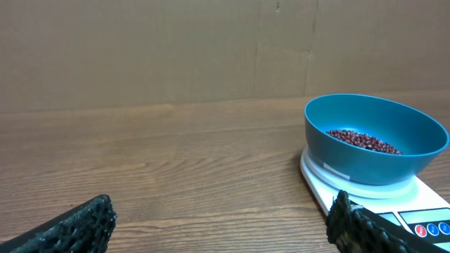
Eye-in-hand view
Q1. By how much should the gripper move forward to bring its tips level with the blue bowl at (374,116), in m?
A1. 0.269m

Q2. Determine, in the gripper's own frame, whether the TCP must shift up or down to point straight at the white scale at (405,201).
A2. down

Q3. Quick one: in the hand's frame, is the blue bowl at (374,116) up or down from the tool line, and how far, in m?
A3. 0.074m down

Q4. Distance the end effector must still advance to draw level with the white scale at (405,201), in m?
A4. 0.145m

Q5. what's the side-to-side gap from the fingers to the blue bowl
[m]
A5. 0.242m right

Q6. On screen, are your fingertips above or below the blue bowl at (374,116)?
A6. below

